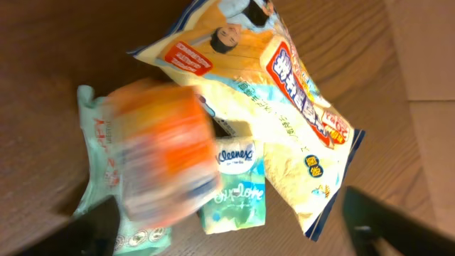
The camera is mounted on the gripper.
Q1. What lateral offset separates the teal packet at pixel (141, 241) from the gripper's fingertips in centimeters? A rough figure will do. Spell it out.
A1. Six centimetres to the left.

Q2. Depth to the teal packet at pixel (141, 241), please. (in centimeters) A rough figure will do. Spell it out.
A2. Sixteen centimetres.

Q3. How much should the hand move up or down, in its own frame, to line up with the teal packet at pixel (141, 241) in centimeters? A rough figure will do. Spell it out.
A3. Six centimetres down.

